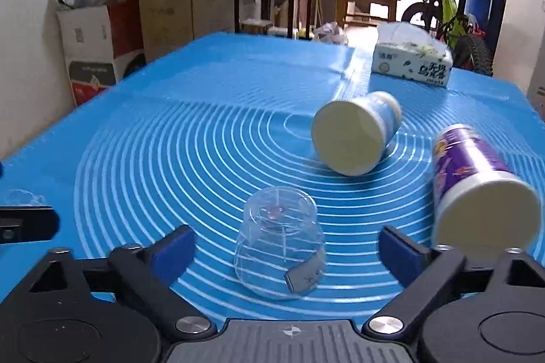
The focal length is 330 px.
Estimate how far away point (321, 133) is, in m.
0.291
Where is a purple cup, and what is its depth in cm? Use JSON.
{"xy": [477, 185], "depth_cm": 17.3}
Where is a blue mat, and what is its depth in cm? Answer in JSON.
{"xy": [161, 154], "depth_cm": 31.4}
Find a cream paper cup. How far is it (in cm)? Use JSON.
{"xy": [354, 134], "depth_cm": 27.2}
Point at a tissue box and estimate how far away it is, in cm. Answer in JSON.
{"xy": [413, 62], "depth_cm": 48.5}
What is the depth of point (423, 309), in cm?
6.2
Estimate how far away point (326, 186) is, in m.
0.282
